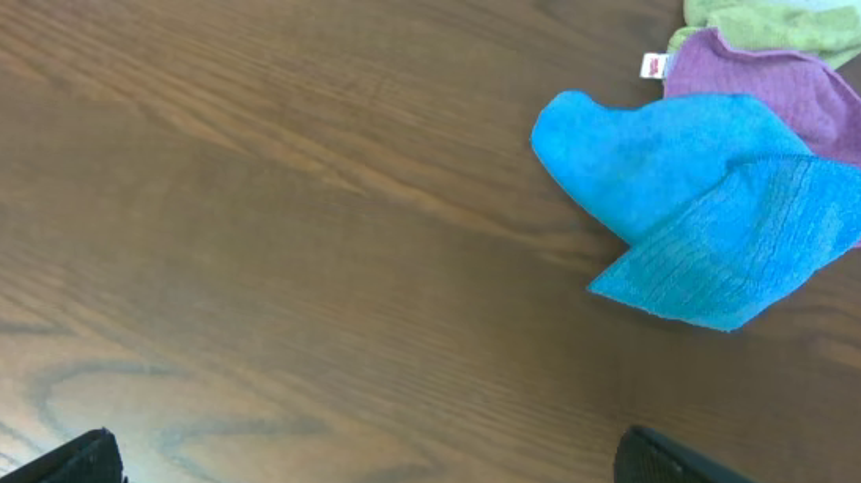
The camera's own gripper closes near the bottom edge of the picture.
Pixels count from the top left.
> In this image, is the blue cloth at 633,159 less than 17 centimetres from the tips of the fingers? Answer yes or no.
No.
